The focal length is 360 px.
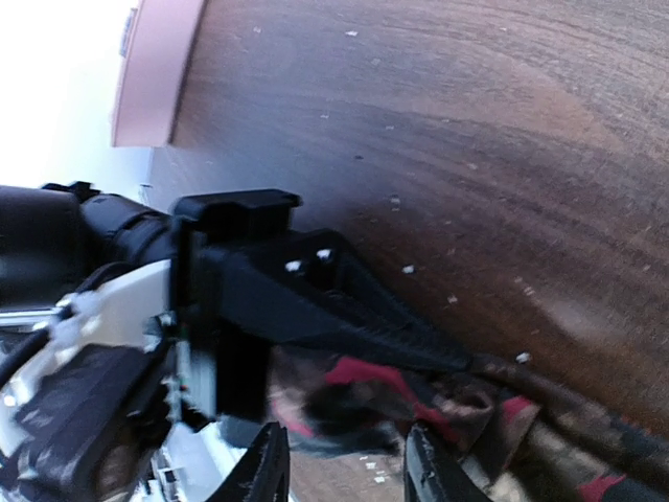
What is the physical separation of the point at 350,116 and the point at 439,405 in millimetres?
126

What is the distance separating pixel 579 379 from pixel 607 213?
48 millimetres

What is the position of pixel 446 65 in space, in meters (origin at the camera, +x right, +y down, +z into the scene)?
(0.039, -0.068, 0.115)

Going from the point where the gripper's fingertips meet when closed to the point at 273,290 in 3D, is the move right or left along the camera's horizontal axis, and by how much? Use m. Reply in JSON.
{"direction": "left", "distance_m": 0.020}

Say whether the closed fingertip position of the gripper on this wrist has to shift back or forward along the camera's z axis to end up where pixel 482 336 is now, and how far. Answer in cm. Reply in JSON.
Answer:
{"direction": "forward", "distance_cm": 1.8}

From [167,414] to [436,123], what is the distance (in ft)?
0.42

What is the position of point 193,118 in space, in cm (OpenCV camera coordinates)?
(-15.9, -14.2, 34.8)

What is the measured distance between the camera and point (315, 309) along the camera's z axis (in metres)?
0.10

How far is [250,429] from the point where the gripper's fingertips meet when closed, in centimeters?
4.1

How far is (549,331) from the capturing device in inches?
3.60

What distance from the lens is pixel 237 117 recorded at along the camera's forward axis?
254 millimetres

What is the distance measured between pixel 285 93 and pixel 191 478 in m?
0.58

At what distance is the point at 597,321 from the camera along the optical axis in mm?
80

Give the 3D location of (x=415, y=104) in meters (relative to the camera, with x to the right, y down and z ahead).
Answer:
(0.029, -0.056, 0.128)

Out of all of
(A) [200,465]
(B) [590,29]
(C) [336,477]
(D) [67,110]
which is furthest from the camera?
(D) [67,110]

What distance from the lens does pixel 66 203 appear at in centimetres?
12.4

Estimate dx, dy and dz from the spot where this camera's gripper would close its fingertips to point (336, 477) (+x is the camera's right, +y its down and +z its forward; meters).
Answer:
(-0.004, 0.075, 0.081)

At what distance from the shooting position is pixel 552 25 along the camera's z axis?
8.2 cm

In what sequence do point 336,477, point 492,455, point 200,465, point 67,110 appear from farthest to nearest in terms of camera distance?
point 67,110 → point 200,465 → point 336,477 → point 492,455

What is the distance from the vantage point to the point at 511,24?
9.3cm

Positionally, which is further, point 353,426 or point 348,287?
point 348,287

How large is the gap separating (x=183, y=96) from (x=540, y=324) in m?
0.45

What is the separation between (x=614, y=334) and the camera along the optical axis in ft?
0.25

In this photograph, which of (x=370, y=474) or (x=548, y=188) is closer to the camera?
(x=548, y=188)

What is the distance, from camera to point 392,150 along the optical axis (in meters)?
0.14

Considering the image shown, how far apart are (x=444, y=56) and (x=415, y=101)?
0.84 inches

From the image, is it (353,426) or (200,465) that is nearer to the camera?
(353,426)
